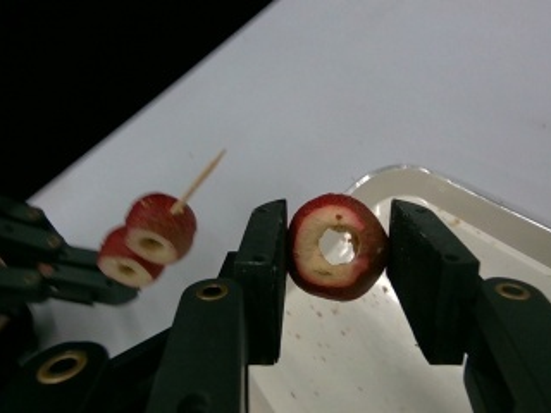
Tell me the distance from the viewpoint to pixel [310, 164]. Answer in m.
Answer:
That's 0.266m.
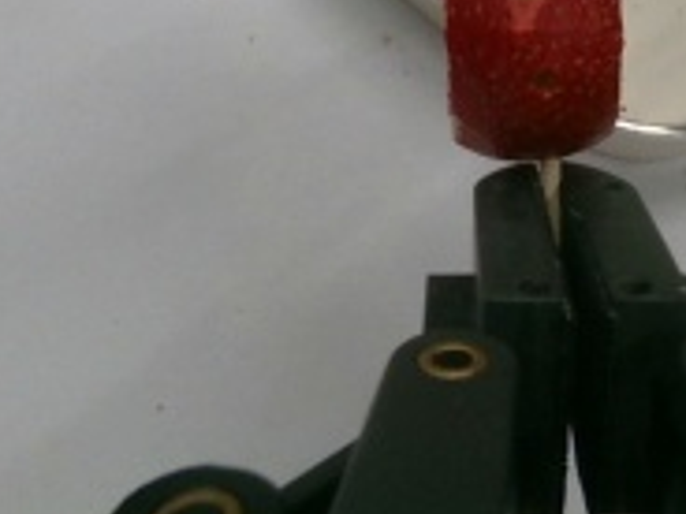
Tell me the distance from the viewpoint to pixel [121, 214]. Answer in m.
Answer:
That's 0.164m.
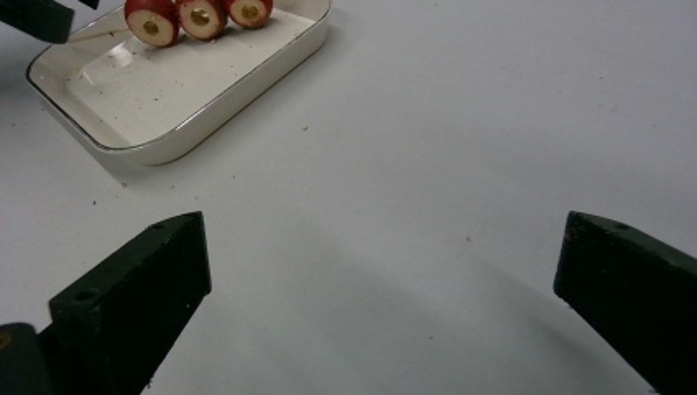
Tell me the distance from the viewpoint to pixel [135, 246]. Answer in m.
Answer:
That's 0.071m.
